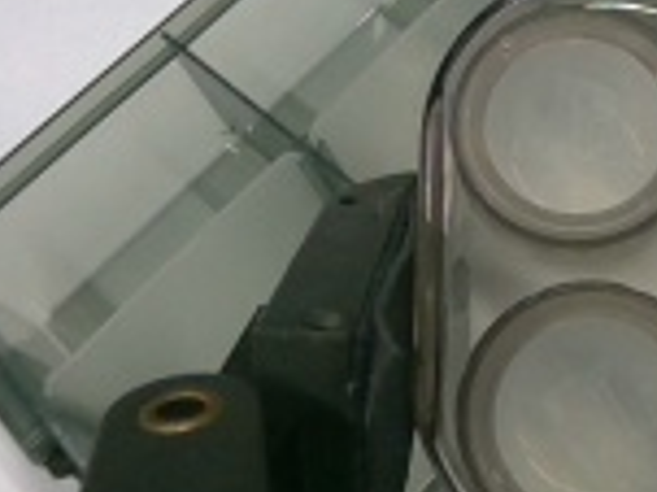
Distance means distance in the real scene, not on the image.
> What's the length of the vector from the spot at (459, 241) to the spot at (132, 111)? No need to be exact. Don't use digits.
Fourteen centimetres.
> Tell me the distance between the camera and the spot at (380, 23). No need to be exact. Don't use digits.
Twenty-four centimetres.
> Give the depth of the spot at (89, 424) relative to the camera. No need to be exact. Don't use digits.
Eighteen centimetres.
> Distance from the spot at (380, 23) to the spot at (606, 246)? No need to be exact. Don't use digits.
Seventeen centimetres.
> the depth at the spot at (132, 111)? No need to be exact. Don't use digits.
Twenty-one centimetres.
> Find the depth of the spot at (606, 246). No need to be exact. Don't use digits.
Eight centimetres.
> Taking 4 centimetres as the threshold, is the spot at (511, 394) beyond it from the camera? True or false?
True.
